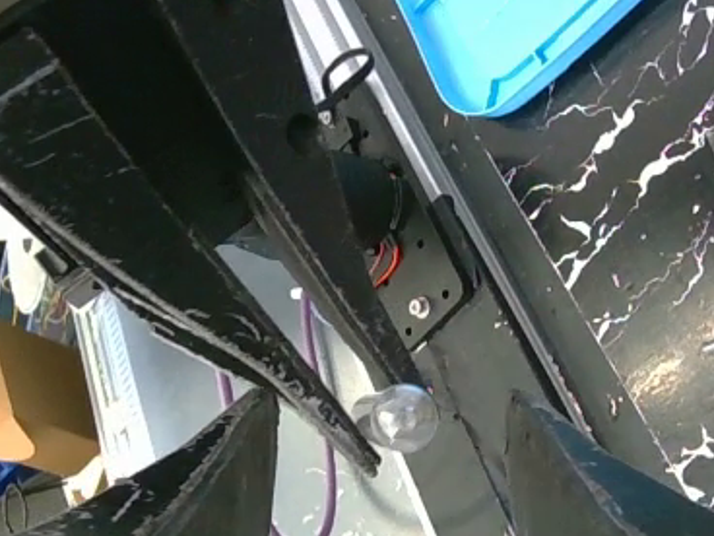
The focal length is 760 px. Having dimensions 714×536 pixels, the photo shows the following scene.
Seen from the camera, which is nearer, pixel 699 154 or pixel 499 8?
pixel 699 154

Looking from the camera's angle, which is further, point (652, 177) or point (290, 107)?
point (652, 177)

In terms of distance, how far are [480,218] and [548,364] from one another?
0.335 ft

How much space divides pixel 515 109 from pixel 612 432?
0.189m

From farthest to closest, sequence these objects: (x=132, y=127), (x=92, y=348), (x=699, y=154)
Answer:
(x=92, y=348) > (x=699, y=154) > (x=132, y=127)

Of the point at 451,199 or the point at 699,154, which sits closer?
the point at 699,154

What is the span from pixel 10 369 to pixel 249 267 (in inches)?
19.48

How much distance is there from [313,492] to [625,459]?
10.30 inches

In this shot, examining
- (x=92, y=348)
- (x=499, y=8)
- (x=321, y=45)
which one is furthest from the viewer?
(x=92, y=348)

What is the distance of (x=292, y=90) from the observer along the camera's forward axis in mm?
154

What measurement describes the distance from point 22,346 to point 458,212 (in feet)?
2.501

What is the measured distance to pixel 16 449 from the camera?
3.029 ft

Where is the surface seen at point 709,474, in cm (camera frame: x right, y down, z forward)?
(16.4, 9.6, 33.9)

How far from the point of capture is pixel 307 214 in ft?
0.537

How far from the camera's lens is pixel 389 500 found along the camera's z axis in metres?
0.502

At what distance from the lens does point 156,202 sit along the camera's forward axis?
0.149 meters

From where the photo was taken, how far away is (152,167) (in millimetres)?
170

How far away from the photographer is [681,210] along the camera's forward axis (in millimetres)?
361

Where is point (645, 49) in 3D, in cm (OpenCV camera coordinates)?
(14.8, -11.2, 38.5)

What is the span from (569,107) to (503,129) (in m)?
0.048

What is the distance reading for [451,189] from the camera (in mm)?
489

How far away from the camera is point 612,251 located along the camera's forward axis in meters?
0.390

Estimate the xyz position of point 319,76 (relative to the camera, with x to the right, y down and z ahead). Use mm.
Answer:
(-29, -149, 607)
